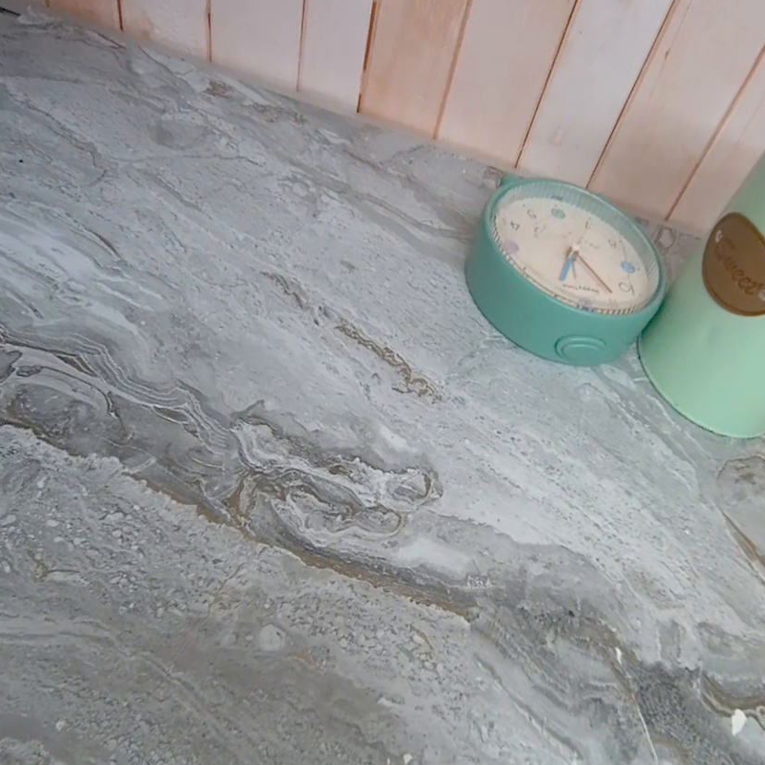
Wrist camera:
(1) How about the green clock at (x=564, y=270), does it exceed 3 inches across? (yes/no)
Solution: Yes.
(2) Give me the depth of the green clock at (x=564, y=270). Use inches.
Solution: 14.4 inches.
